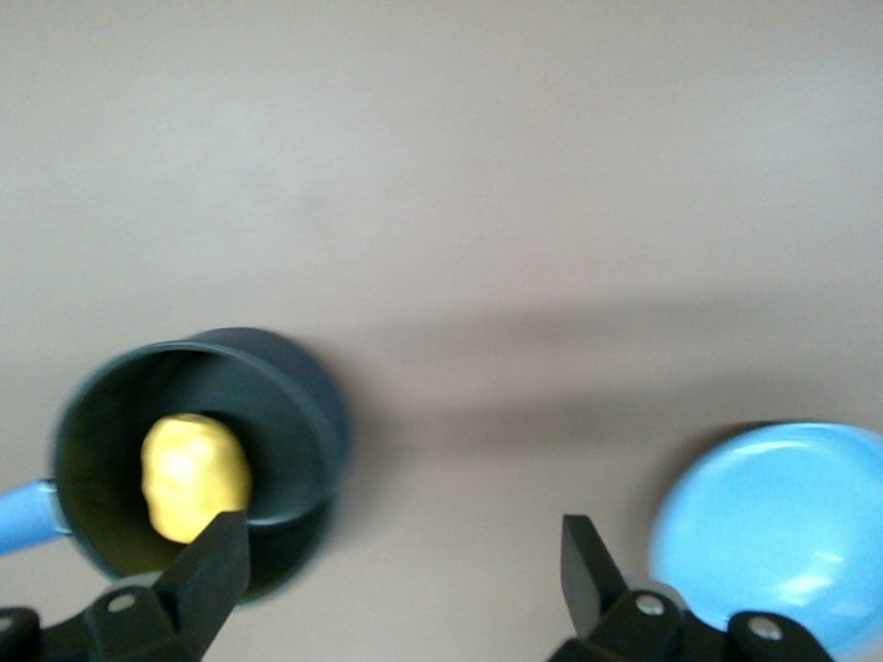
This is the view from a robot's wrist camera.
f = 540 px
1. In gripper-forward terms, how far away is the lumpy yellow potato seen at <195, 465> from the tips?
The fingertips would draw level with the lumpy yellow potato seen at <195, 465> after a forward move of 18.6 centimetres.
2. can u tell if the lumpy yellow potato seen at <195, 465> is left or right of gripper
To bring the tool in line with the lumpy yellow potato seen at <195, 465>, nudge it left.
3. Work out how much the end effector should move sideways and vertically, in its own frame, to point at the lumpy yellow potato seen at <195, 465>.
In gripper coordinates, pointing the fingers straight at the lumpy yellow potato seen at <195, 465> calls for a shift of 15.3 centimetres left and 5.0 centimetres down.
